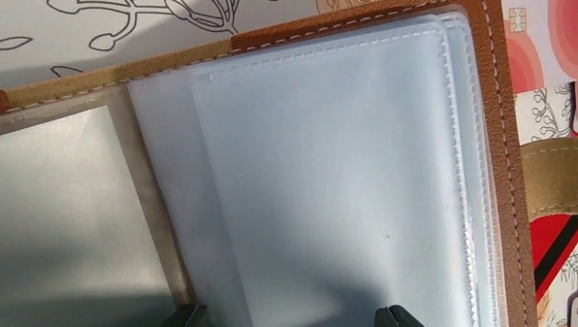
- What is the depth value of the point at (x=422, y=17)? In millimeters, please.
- 84 millimeters.
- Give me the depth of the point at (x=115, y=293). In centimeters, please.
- 8.4 centimeters.
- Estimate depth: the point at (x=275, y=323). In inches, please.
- 3.5 inches.
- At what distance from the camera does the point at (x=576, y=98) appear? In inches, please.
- 7.5 inches.
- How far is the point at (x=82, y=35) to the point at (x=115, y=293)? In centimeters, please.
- 5.2 centimeters.
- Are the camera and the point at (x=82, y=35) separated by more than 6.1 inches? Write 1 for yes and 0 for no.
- 0
